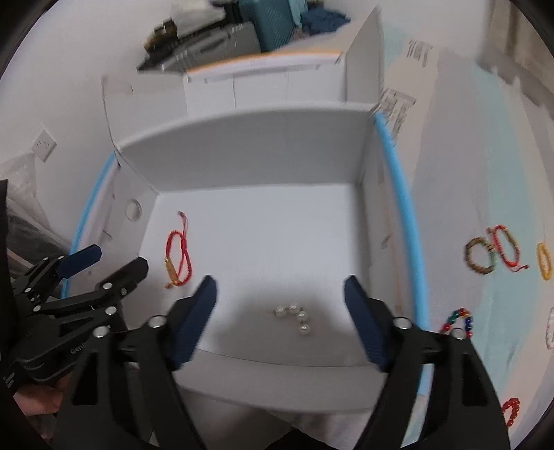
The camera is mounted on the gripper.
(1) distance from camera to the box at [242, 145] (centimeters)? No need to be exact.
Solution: The depth is 23 centimeters.
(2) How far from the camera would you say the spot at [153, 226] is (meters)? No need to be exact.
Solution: 0.29 meters.
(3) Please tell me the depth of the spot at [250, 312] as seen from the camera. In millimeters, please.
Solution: Around 220 millimeters.
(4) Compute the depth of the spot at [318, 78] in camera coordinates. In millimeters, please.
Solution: Roughly 337 millimeters.
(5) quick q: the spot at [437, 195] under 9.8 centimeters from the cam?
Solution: No
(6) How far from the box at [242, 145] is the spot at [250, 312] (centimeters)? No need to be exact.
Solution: They're about 19 centimeters apart.
